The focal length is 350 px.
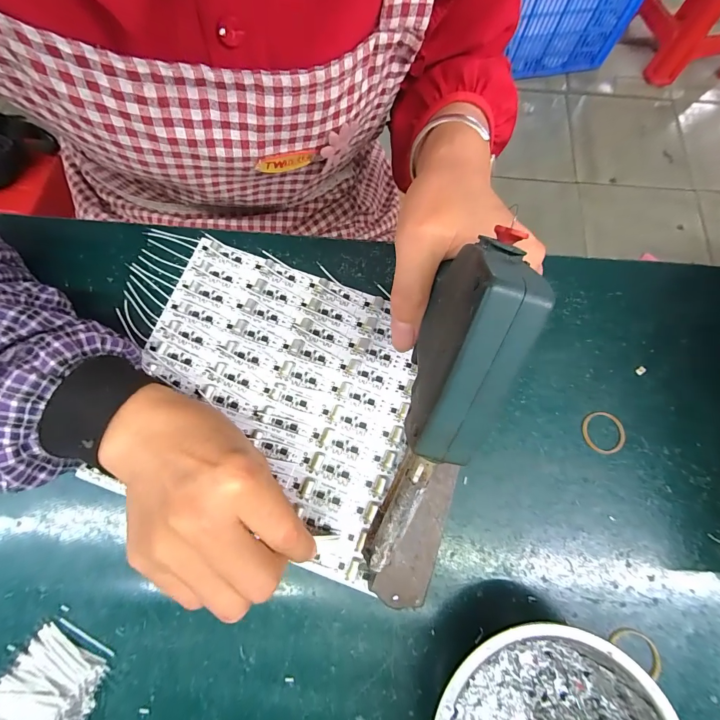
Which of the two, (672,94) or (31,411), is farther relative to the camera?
(672,94)

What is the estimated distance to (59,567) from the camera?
0.227 m

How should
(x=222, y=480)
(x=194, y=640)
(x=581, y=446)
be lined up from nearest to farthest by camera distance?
(x=222, y=480), (x=194, y=640), (x=581, y=446)

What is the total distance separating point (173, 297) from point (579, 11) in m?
1.757

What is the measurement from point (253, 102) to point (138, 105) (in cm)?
5.8

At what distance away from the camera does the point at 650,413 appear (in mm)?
254

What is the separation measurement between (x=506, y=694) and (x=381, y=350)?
22.1cm

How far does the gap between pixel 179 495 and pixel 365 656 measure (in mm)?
158

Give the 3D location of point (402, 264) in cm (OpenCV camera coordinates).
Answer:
(2.2, -4.9, 17.9)

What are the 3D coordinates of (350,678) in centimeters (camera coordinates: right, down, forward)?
(-0.6, 19.4, 21.3)

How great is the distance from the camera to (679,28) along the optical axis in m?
1.230

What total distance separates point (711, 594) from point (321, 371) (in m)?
0.294

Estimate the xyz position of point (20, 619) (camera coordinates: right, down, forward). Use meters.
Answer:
(-0.212, 0.162, 0.218)

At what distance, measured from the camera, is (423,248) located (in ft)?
0.562

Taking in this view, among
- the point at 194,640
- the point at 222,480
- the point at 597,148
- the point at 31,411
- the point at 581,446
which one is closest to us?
the point at 222,480

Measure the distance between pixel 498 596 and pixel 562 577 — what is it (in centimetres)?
4.4

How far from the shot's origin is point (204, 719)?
206mm

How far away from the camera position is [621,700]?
0.192 m

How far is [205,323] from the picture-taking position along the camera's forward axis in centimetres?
26.9

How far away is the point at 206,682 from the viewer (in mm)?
211

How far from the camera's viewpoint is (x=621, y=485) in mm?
244

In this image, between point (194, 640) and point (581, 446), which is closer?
point (194, 640)

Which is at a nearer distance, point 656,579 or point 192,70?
point 192,70
